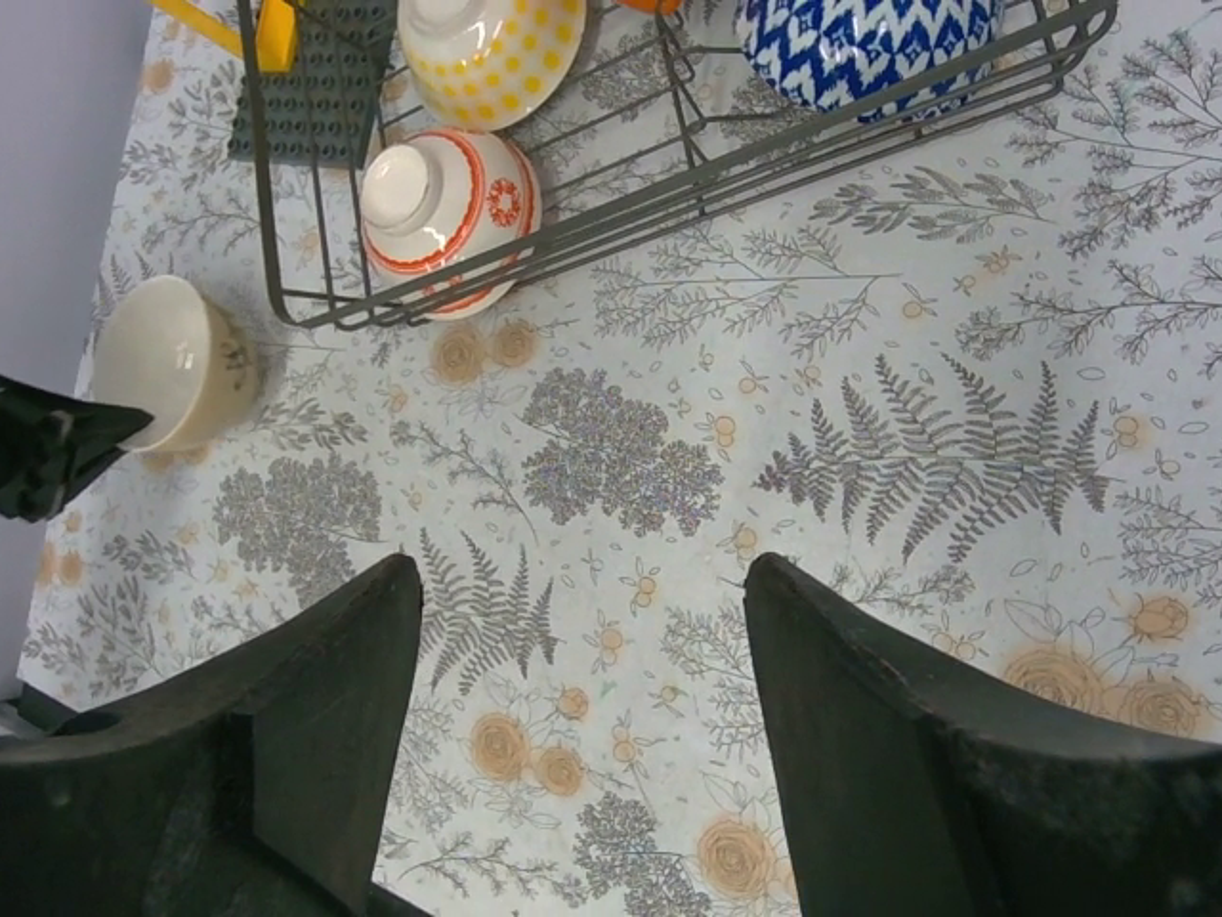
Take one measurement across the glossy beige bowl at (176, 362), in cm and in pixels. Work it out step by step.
Real span ≈ 12.2 cm
Edge pixels: (127, 296), (213, 439)
Span in the image = √((213 - 127)² + (439 - 296)²) = 167 px
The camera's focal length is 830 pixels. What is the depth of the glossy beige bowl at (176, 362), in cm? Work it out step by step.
Depth = focal length × real span / span in the image = 830 × 12.2 / 167 = 60.6 cm
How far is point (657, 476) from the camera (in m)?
0.454
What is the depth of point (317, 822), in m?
0.093
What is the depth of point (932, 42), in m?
0.322
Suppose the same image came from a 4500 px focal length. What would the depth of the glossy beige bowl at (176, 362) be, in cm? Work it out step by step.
Depth = focal length × real span / span in the image = 4500 × 12.2 / 167 = 328.7 cm
